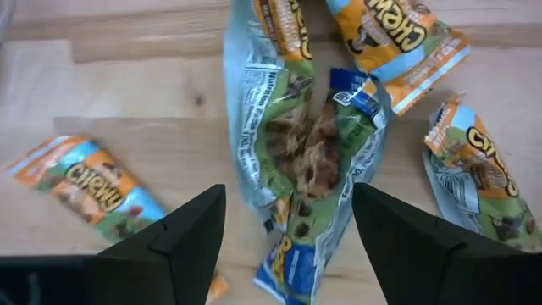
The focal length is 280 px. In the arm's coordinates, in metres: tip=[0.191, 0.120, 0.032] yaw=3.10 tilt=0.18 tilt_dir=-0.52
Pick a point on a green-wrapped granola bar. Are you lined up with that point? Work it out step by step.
Green-wrapped granola bar: at (298, 144)
Spot straight below the gripper: (300, 178)
Offset right in the image ≈ -0.002 m
Offset up in the image ≈ 0.014 m
Image right, in the arm's axes = (cos(yaw), sin(yaw)) = (cos(3.10), sin(3.10)) = (-0.999, 0.042)
Image up, in the arm's axes = (-sin(yaw), cos(yaw)) = (-0.042, -0.999)
Move = offset right · image right + offset up · image up = -0.002 · (-0.999, 0.042) + 0.014 · (-0.042, -0.999) = (0.001, -0.014) m
Target = tip + move = (0.191, 0.120) + (0.001, -0.014) = (0.192, 0.106) m
Distance to move = √(0.001² + (-0.014)²) = 0.014 m
Lined up (within 0.02 m)? 0.014 < 0.02, so yes
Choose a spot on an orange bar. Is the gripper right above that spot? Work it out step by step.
Orange bar: at (397, 38)
Spot straight below the gripper: (300, 178)
Offset right in the image ≈ 0.037 m
Offset up in the image ≈ 0.062 m
Image right, in the arm's axes = (cos(yaw), sin(yaw)) = (cos(3.10), sin(3.10)) = (-0.999, 0.042)
Image up, in the arm's axes = (-sin(yaw), cos(yaw)) = (-0.042, -0.999)
Move = offset right · image right + offset up · image up = 0.037 · (-0.999, 0.042) + 0.062 · (-0.042, -0.999) = (-0.040, -0.060) m
Target = tip + move = (0.191, 0.120) + (-0.040, -0.060) = (0.151, 0.060) m
Distance to move = √((-0.040)² + (-0.060)²) = 0.072 m
Lined up (within 0.02 m)? 0.072 ≥ 0.02, so no
